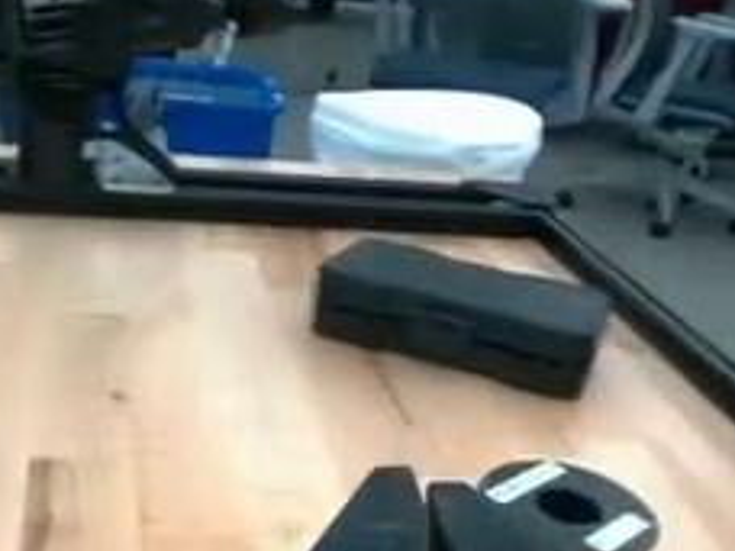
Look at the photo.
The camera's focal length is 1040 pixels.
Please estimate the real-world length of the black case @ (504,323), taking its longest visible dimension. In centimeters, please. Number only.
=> 15.4
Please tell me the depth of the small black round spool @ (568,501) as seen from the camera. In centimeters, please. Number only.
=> 40.4
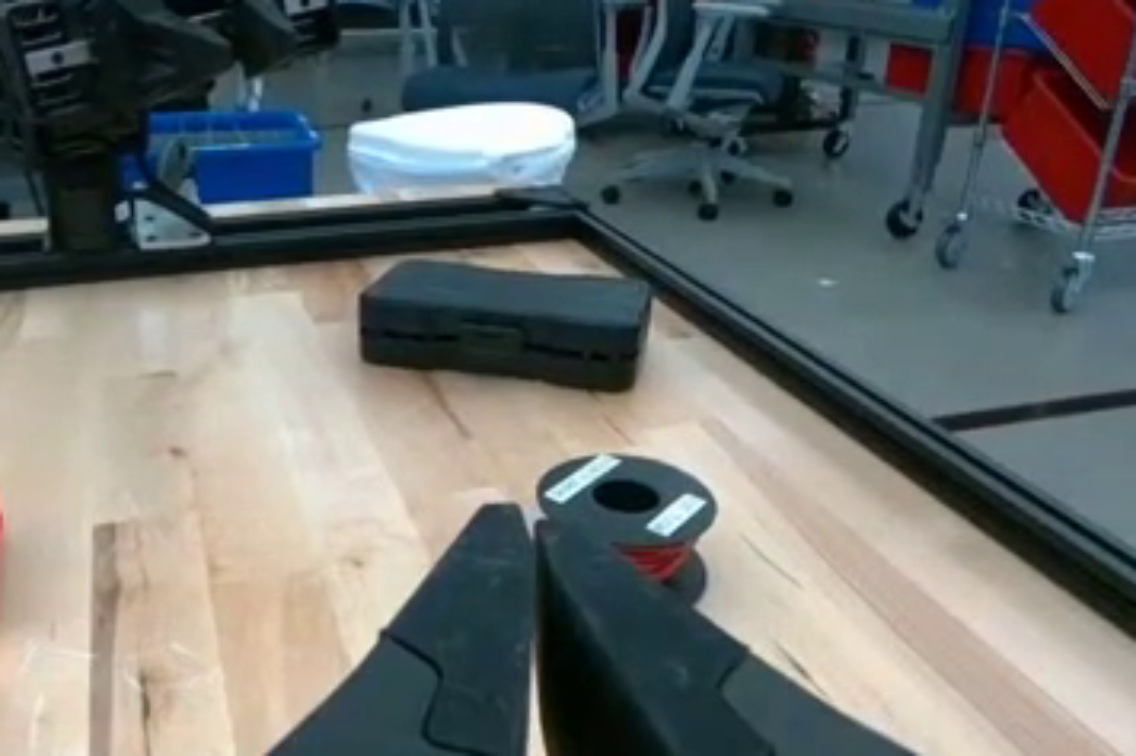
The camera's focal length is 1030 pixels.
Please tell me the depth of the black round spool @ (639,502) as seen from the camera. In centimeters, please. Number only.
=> 39.8
